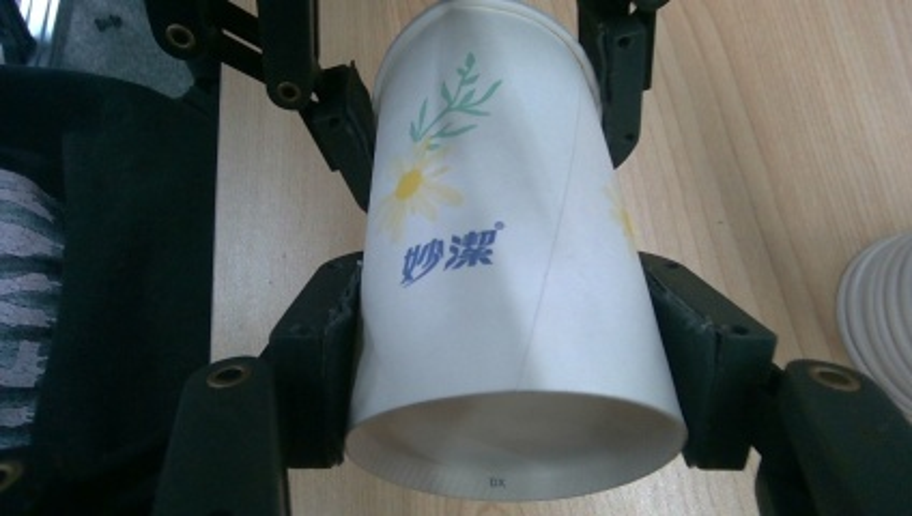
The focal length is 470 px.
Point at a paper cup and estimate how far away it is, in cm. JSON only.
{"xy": [508, 241], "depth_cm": 6.8}
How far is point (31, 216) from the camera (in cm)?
21.3
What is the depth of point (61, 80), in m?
0.251
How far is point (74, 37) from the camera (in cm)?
102.4
